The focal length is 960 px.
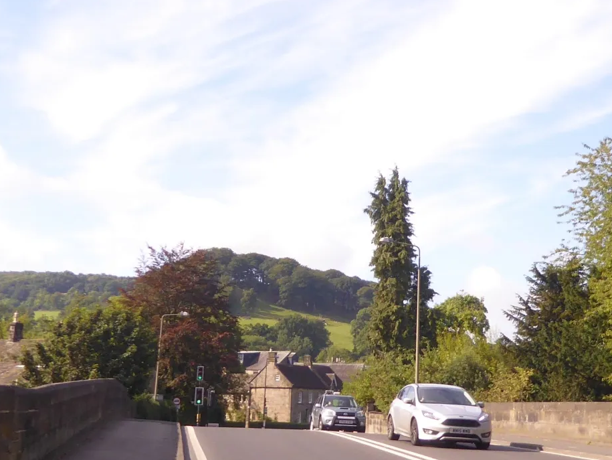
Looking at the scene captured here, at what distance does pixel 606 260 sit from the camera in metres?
28.5

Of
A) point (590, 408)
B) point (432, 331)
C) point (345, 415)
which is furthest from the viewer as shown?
point (432, 331)

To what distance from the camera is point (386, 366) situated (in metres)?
54.2

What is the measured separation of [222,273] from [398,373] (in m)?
20.7

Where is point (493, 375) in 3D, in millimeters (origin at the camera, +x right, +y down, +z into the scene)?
(7552, 5825, 38454)

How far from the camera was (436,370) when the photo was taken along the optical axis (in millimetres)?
44323

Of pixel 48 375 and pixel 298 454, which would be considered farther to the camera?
pixel 48 375

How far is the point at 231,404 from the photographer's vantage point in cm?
6658

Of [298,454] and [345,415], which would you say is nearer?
[298,454]

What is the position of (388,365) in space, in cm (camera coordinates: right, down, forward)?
(464, 757, 5368)

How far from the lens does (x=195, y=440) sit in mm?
24055

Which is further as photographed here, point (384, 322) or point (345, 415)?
point (384, 322)

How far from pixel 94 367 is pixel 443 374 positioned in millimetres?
15954

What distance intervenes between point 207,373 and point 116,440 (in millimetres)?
39691

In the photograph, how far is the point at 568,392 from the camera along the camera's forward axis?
31.0m

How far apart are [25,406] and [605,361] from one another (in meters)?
21.5

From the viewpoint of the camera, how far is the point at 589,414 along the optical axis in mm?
24811

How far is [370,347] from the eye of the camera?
65716mm

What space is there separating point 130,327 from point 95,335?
2.05 meters

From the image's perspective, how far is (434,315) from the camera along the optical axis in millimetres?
67787

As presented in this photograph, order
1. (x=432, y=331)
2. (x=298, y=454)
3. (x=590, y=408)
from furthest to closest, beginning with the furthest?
(x=432, y=331)
(x=590, y=408)
(x=298, y=454)

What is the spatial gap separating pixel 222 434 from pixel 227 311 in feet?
111

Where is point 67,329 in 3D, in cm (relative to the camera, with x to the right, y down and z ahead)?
(-1118, 464, 4570)
